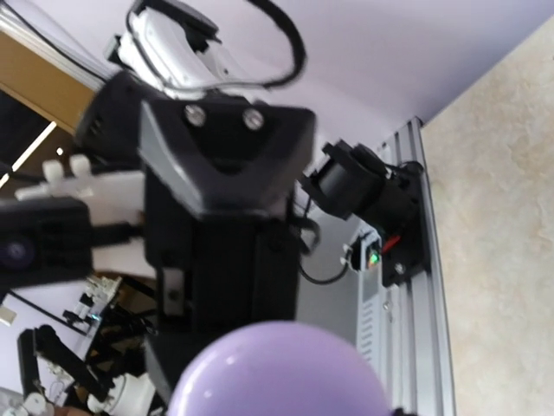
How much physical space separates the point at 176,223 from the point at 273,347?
10.3cm

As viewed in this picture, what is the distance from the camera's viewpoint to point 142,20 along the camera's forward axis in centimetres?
41.9

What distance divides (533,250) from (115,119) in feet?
1.185

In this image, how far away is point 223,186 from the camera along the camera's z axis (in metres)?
0.106

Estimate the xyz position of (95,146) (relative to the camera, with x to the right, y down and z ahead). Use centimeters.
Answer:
(-10.2, -3.6, 24.3)

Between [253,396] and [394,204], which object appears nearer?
[253,396]

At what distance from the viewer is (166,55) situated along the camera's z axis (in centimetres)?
38.6

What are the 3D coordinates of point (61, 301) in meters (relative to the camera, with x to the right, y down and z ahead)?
(-1.532, 0.674, 2.997)

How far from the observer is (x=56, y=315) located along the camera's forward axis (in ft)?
9.652

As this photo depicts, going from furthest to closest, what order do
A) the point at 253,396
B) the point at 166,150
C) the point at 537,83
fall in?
the point at 537,83 > the point at 166,150 > the point at 253,396

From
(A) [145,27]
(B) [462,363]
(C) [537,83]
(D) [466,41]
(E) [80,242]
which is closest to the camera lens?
(E) [80,242]

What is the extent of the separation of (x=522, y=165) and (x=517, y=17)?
273mm

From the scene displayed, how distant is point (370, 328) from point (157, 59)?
0.377 m

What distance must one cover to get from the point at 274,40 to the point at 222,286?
570 mm

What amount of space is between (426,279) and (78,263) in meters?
0.397

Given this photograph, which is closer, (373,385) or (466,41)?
(373,385)

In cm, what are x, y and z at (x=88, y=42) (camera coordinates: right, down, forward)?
(-33.2, -29.9, 73.6)

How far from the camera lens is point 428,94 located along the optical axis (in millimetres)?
677

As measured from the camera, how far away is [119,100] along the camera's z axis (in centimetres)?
23.5

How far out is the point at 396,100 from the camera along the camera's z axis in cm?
70.2

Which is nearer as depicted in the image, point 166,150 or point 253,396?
point 253,396

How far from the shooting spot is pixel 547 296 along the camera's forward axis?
32.9 cm

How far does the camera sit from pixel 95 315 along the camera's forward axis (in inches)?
111.83
